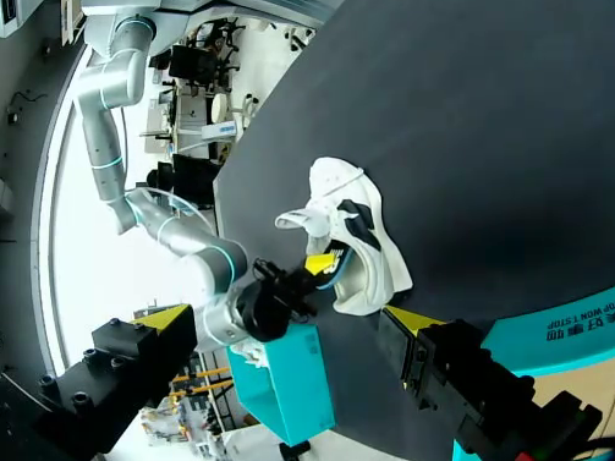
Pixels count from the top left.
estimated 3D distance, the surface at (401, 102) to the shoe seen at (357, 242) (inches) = 9.2
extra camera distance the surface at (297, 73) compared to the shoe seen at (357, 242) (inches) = 8.2
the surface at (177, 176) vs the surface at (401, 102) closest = surface at (401, 102)
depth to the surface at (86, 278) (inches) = 88.3
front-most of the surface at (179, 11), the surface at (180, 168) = surface at (179, 11)
